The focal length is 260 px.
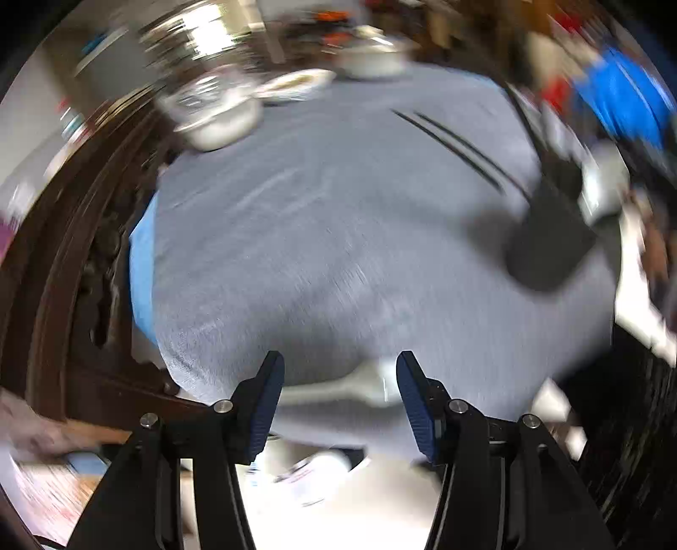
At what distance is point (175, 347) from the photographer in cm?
22.6

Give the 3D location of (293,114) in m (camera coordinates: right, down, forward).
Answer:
(-0.090, -0.355, 0.431)

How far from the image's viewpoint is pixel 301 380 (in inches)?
7.53

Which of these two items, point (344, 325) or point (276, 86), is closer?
point (344, 325)

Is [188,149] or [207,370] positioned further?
[188,149]

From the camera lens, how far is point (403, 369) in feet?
0.349

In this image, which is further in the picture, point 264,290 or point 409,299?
point 264,290

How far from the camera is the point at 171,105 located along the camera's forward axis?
1.056 feet

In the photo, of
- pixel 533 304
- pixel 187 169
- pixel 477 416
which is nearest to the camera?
pixel 477 416

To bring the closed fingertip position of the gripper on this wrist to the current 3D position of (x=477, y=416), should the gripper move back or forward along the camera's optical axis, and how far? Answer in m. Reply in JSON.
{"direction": "back", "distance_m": 0.063}

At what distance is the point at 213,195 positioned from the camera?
1.113ft

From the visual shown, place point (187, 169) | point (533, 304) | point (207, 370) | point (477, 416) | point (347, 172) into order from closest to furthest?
point (477, 416) < point (533, 304) < point (207, 370) < point (347, 172) < point (187, 169)

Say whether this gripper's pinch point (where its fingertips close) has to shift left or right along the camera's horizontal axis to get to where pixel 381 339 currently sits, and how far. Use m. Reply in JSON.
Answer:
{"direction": "right", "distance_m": 0.034}

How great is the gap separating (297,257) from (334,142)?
0.210 metres

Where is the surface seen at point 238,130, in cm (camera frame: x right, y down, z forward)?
(-19.6, -31.4, 41.3)

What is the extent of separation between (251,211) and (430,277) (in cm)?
22.3

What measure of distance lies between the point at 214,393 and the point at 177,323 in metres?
0.088

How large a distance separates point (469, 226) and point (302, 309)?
177 mm

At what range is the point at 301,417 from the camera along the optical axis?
0.178m

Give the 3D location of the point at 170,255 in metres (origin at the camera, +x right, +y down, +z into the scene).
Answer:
(-0.226, -0.047, 0.296)

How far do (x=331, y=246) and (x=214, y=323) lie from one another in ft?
0.447

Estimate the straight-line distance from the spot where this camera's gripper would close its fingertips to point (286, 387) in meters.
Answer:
0.083

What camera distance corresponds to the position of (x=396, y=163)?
0.288 m

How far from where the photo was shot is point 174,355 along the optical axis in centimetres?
22.3

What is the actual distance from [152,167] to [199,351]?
0.557m

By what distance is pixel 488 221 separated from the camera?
0.736 feet

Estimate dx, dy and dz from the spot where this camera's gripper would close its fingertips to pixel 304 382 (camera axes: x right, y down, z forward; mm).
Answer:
(-26, 36, 59)
